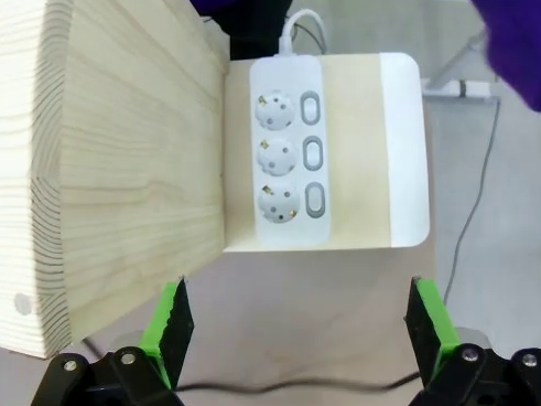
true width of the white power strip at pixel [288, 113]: 67 millimeters
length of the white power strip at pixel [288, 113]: 177 millimeters
